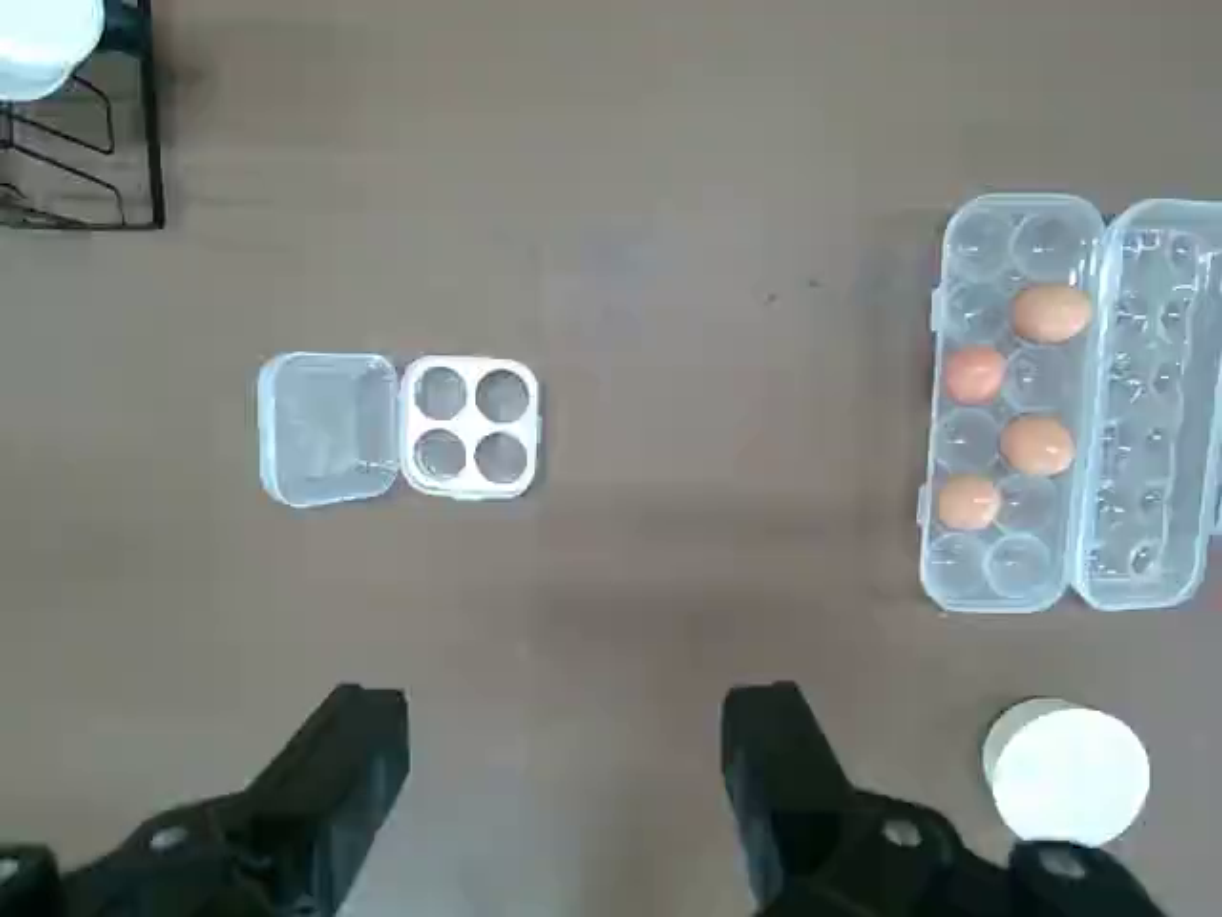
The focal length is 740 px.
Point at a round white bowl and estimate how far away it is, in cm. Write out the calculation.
Position in the image: (1066, 768)
Opposite edges: (982, 763), (1151, 781)
Size in the image = √((1151 - 982)² + (781 - 763)²) = 170 px
Real size ≈ 12.8 cm
Depth = focal length × real size / size in the image = 740 × 12.8 / 170 = 55.7 cm
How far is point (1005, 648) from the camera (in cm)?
59.8
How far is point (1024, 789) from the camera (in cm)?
58.3
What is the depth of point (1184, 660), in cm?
59.6
